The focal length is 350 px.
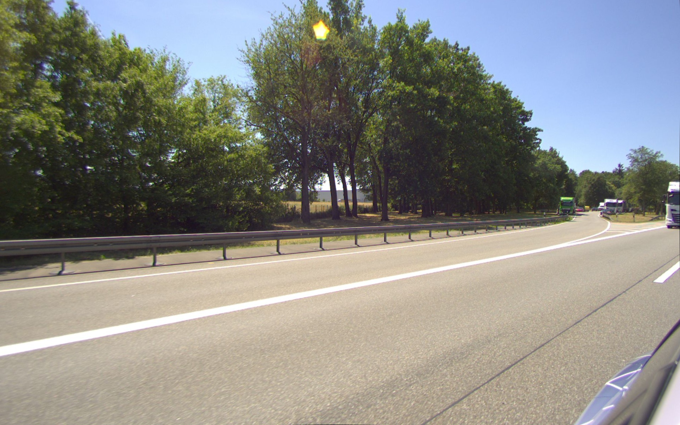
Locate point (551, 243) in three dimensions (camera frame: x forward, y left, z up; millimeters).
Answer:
(15010, -9210, -1421)

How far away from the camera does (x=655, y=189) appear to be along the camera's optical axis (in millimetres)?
73672

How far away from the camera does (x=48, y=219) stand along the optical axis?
39.6 feet

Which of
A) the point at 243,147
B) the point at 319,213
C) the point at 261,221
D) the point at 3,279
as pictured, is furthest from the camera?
the point at 319,213

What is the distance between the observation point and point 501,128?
171 feet

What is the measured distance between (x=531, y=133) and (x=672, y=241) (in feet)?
148

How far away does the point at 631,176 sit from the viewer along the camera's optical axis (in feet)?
249

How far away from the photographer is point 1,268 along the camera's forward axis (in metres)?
8.65

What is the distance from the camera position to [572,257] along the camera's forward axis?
10.8 meters

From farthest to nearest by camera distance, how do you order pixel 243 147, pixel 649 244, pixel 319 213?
1. pixel 319 213
2. pixel 243 147
3. pixel 649 244

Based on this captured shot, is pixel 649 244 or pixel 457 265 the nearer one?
pixel 457 265

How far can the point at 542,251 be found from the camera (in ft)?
40.3

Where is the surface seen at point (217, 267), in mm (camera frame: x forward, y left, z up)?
(8846, 2976, -1437)

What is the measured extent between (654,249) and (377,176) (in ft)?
141

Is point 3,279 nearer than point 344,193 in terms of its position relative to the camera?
Yes

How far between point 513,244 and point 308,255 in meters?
9.10

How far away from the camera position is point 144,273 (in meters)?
7.97

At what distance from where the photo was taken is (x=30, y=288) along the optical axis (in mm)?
6483

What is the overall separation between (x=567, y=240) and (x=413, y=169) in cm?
1924

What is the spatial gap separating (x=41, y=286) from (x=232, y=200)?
53.2ft

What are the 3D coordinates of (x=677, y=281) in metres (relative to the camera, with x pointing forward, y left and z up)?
(7.22, -7.03, -1.44)

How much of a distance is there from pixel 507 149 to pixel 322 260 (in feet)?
173

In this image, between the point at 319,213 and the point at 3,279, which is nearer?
the point at 3,279
